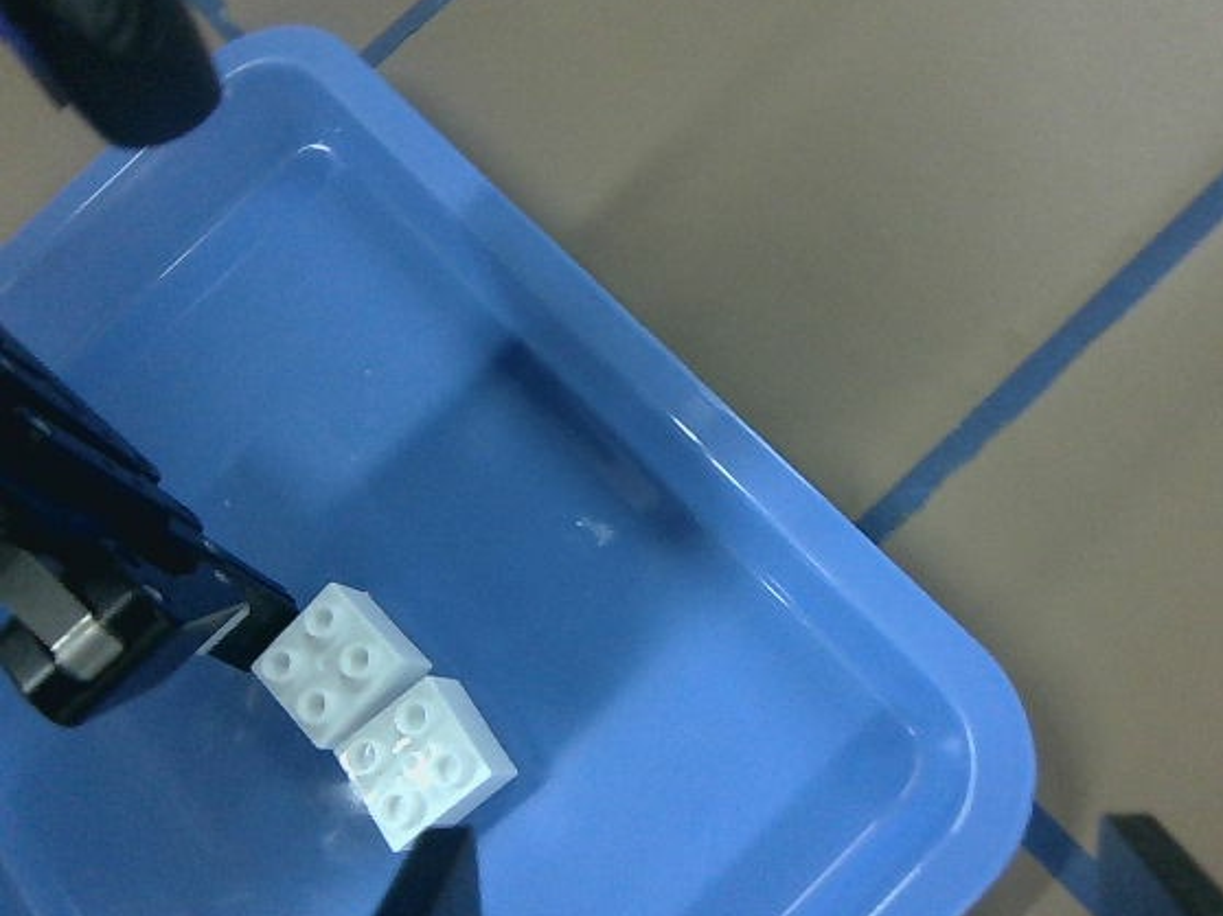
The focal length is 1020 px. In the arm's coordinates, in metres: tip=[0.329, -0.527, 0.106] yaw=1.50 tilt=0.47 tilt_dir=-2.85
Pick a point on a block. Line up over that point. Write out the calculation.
Block: pixel (426, 761)
Where the gripper would land: (831, 835)
Gap right in the image ≈ -0.101 m
Gap up in the image ≈ 0.020 m
Image right, in the arm's axes = (cos(yaw), sin(yaw)) = (cos(1.50), sin(1.50)) = (0.071, 0.997)
Image up, in the arm's axes = (-sin(yaw), cos(yaw)) = (-0.997, 0.071)
Move = gap right * image right + gap up * image up = -0.101 * (0.071, 0.997) + 0.020 * (-0.997, 0.071) = (-0.027, -0.099) m
Goal = tip + move = (0.329, -0.527) + (-0.027, -0.099) = (0.302, -0.626) m
Length of the move = sqrt((-0.027)^2 + (-0.099)^2) = 0.103 m
Lined up before the move (within 0.02 m)? 0.103 >= 0.02, so no
